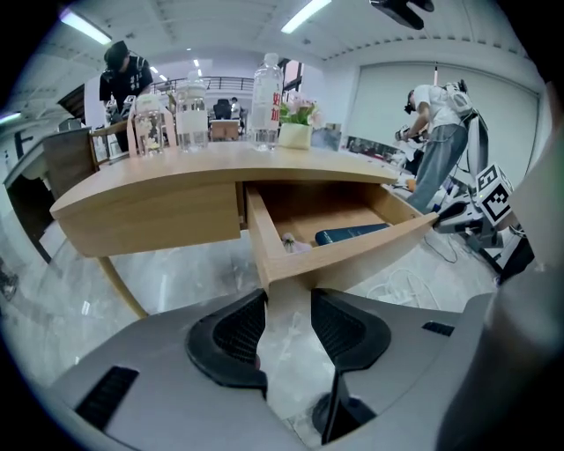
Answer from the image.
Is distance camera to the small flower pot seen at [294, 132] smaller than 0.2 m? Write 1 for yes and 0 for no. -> 0
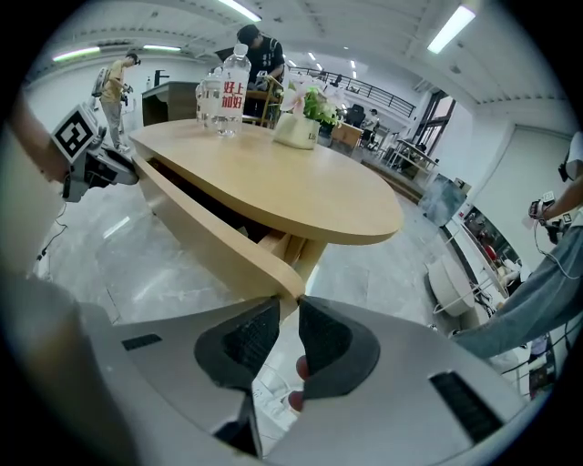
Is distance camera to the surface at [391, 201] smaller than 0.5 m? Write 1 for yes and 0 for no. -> 1
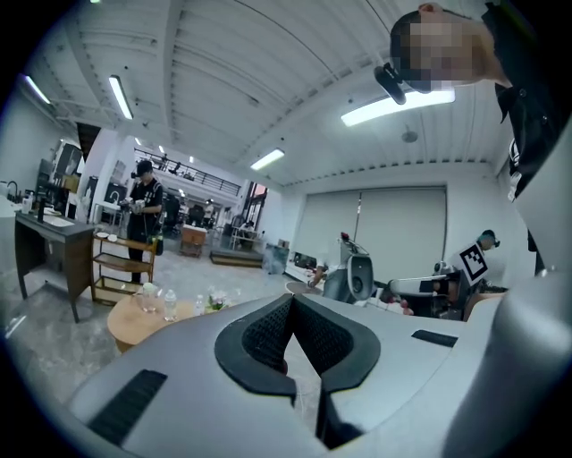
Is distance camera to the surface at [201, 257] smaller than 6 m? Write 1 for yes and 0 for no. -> 1
